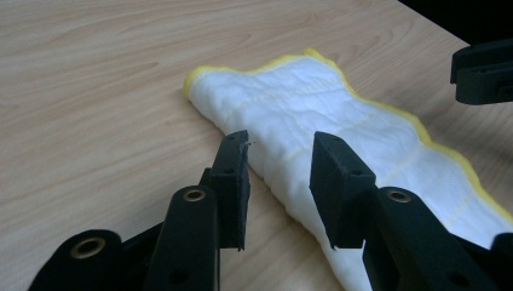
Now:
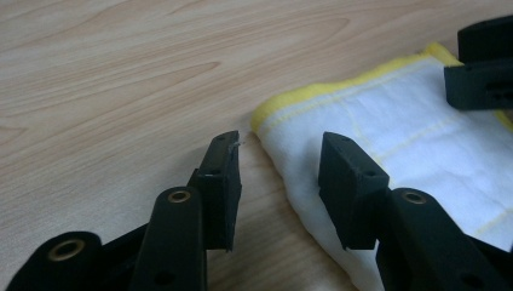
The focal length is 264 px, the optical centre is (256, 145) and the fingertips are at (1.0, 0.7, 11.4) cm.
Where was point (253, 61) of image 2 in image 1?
[182, 61]
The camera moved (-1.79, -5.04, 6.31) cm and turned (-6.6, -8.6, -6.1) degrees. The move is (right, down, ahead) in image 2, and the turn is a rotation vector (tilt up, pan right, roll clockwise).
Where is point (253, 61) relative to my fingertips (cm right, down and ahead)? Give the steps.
In image 1: (182, 61)
Lens distortion: small
Without the rotation = (182, 61) rotated by (6.6, 8.6, 6.1) degrees = (232, 23)
Shift in y = 23 - 61 = -38 px
Pixels from centre = 23 - 145 = -122 px
Depth = (focal length * move down - pixels from centre * move ahead) / shift = (264 * (-5.04) - (-122) * 6.31) / (-38) = (-1330.56 - (-769.82)) / (-38) = -560.74 / (-38) = 14.8 cm
Right of the camera = (x - centre x) * depth / focal length = (253 - 256) * 14.8 / 264 = -0.2 cm
Down from the camera = (y - centre y) * depth / focal length = (61 - 145) * 14.8 / 264 = -4.7 cm
From the fingertips = (right, down, depth) - fingertips = (-0.2, -4.7, 14.8) - (1.0, 0.7, 11.4) = (-1.2, -5.4, 3.4) cm
Between the fingers? no
